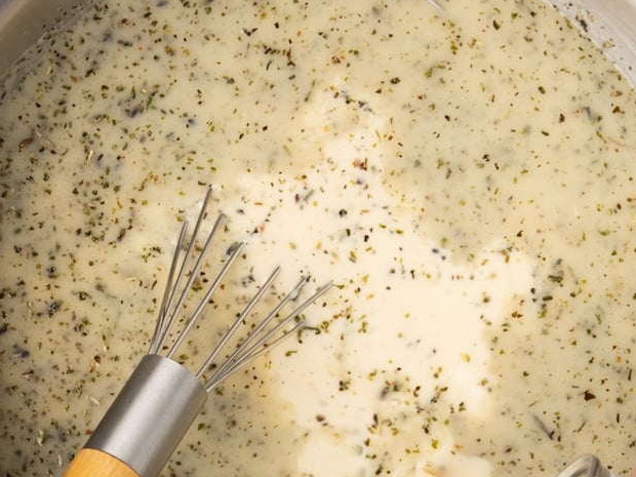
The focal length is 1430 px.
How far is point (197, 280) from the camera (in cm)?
48.3
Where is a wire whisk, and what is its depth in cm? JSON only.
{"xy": [188, 288], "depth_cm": 46.6}
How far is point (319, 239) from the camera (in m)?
0.481
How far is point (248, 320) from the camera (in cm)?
48.5
